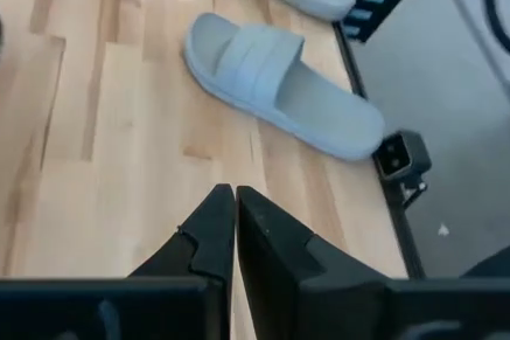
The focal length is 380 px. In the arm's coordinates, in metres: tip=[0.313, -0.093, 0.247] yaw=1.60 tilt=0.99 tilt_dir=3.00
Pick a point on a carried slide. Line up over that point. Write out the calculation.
Carried slide: at (247, 67)
Spot straight below the gripper: (138, 331)
Error right in the image ≈ 0.084 m
Error up in the image ≈ 0.250 m
Image right, in the arm's axes = (cos(yaw), sin(yaw)) = (cos(1.60), sin(1.60)) = (-0.029, 1.000)
Image up, in the arm's axes = (-sin(yaw), cos(yaw)) = (-1.000, -0.029)
Move = error right × image right + error up × image up = 0.084 × (-0.029, 1.000) + 0.250 × (-1.000, -0.029) = (-0.252, 0.077) m
New position = tip + move = (0.313, -0.093) + (-0.252, 0.077) = (0.061, -0.016) m
Distance to move = √((-0.252)² + 0.077²) = 0.264 m
Lined up already (within 0.02 m)? 0.264 ≥ 0.02, so no
